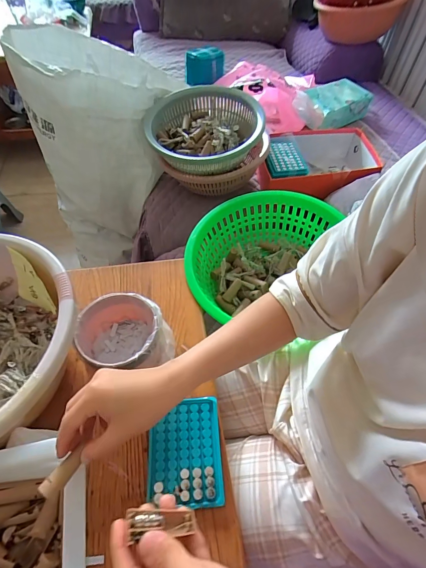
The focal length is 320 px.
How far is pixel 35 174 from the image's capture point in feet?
5.020

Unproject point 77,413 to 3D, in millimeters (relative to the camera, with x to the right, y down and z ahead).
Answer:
(-122, 117, 290)

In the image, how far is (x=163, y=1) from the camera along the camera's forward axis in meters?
1.279

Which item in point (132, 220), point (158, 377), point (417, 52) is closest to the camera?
point (158, 377)

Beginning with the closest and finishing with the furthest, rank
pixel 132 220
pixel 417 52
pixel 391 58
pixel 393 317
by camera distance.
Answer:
pixel 393 317, pixel 132 220, pixel 417 52, pixel 391 58

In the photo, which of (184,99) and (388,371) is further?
(184,99)

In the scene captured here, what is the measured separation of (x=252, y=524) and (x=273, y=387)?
0.576 ft

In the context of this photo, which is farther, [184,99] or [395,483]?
[184,99]

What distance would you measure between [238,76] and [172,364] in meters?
1.105

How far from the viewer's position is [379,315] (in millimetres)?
298

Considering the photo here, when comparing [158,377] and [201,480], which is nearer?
[158,377]

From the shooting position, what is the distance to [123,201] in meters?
0.924

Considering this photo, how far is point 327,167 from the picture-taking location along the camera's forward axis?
92.1cm

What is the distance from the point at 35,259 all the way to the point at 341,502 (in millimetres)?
522

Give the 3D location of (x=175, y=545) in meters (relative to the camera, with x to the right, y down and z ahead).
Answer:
(-0.025, 0.177, 0.217)

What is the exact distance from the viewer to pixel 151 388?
312mm

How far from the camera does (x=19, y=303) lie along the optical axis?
21.08 inches

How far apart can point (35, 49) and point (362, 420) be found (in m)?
1.009

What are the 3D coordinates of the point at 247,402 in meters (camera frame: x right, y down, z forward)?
(0.055, 0.187, 0.507)

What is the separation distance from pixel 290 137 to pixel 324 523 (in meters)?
0.837

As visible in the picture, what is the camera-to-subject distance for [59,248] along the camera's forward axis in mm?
1345

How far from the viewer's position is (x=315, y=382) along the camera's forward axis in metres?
0.453

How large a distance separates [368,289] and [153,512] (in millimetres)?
267
